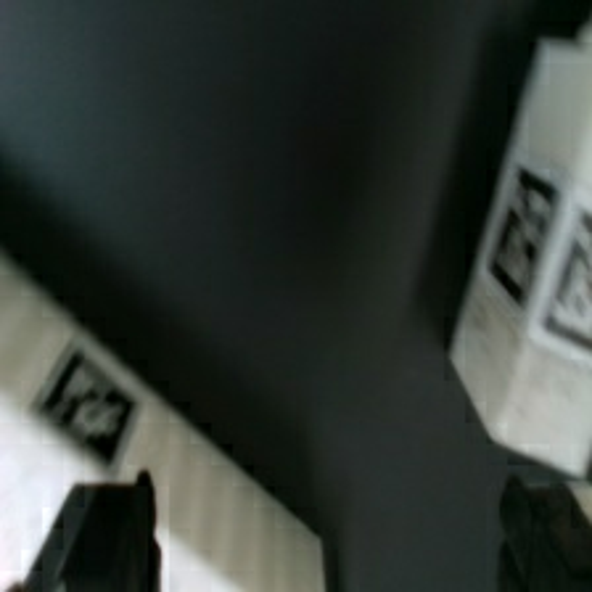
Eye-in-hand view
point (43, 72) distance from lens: 4.7in.
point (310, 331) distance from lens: 5.5in.
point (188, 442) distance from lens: 5.5in.
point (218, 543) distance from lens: 5.0in.
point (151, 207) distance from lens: 5.1in.
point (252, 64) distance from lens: 4.8in.
